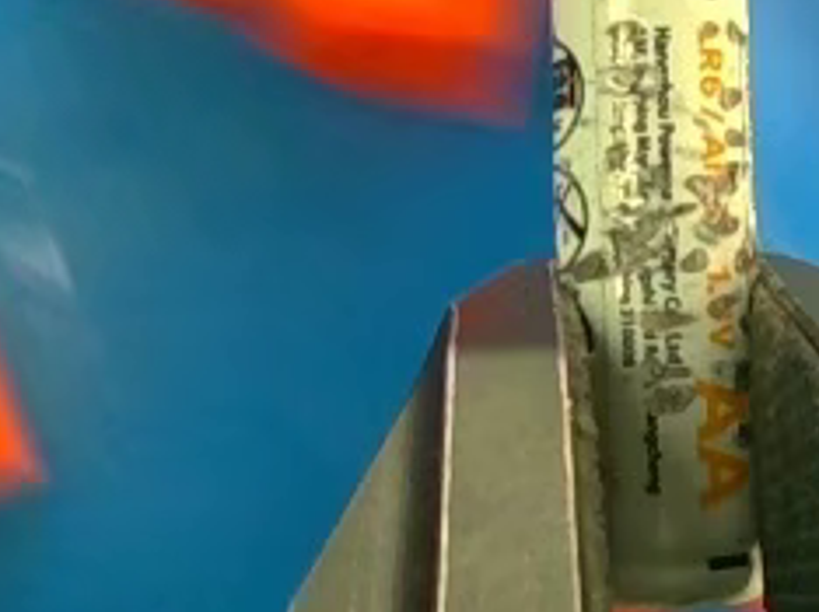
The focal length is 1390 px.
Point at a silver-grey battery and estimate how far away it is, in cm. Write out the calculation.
Position in the image: (652, 243)
Opposite edges: (557, 257), (756, 249)
Size in pixels = √((756 − 557)² + (257 − 249)²) = 199 px
Real size ≈ 1.3 cm
Distance from the camera = focal length × real size / size in pixels = 1390 × 1.3 / 199 = 9.1 cm
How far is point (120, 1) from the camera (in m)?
0.200
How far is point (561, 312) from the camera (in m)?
0.086
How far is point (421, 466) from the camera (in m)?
0.073
